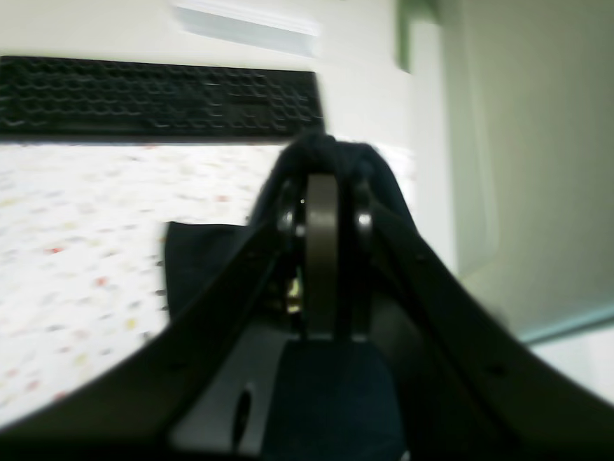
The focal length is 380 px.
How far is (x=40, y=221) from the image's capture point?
43.1cm

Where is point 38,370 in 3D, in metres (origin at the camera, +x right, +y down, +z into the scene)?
(-0.249, 0.131, 0.373)

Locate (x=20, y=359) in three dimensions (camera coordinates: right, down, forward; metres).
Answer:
(-0.266, 0.120, 0.375)

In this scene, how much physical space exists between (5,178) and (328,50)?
458 mm

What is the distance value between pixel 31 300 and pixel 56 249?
0.055 metres

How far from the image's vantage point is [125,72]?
20.34 inches

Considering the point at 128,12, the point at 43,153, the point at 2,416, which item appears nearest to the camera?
the point at 2,416

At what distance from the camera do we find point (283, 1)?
2.096 feet

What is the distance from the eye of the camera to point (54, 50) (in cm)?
52.7

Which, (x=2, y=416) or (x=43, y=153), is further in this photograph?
(x=43, y=153)

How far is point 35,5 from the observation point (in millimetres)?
557

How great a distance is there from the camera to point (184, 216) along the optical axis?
17.94 inches

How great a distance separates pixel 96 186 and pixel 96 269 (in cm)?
10.1

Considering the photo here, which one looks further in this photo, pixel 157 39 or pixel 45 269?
pixel 157 39

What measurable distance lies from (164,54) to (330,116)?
248mm

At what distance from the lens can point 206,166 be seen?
1.595ft

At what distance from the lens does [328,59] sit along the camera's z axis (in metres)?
0.597

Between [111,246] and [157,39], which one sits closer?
[111,246]

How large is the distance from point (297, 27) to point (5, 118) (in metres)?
0.381

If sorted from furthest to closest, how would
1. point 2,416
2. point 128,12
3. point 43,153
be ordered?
point 128,12, point 43,153, point 2,416

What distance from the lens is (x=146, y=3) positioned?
0.591 meters

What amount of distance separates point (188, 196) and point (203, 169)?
4.0 centimetres

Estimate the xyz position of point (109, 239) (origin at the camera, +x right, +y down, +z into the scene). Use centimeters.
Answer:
(-21.3, 1.0, 43.3)
